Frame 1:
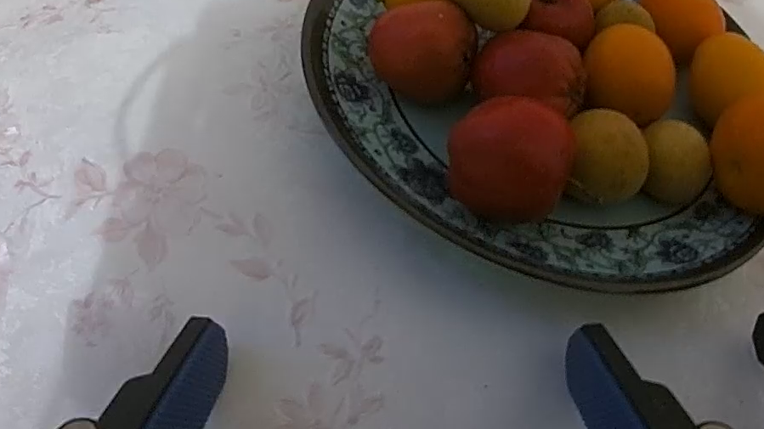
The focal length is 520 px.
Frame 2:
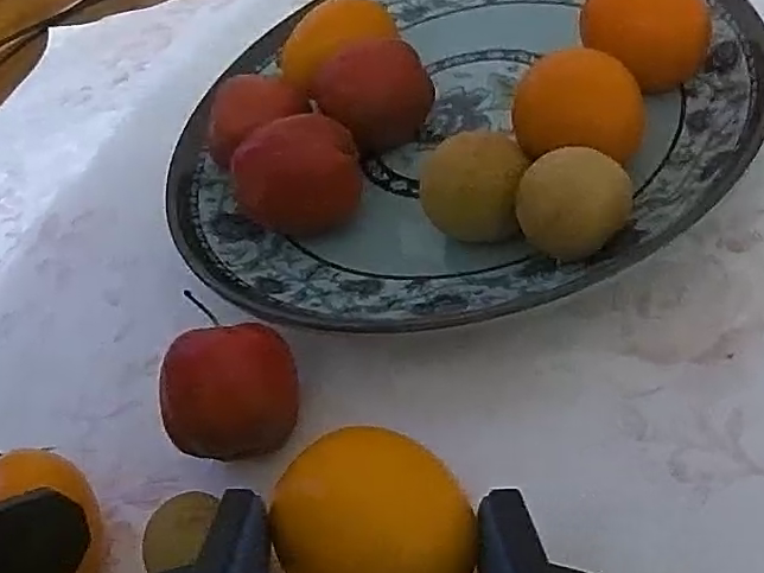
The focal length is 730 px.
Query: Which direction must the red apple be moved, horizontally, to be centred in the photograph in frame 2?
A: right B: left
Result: A
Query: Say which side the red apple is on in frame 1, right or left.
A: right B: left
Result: A
